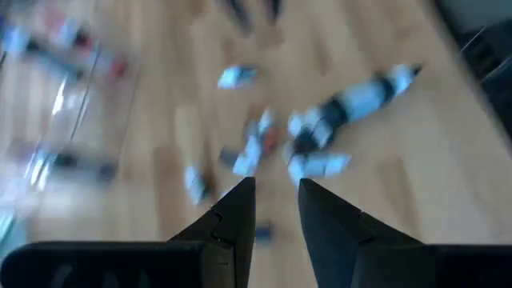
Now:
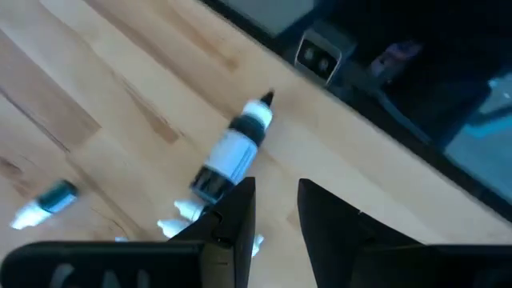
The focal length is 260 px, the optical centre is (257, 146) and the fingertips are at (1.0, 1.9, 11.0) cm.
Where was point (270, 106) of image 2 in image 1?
[415, 75]
